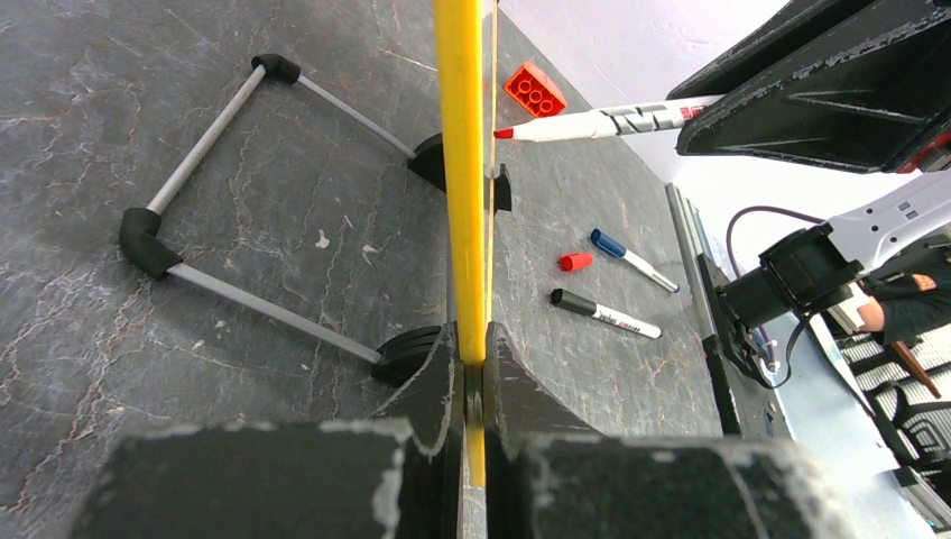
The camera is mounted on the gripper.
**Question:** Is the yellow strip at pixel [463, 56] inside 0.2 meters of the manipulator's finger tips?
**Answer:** yes

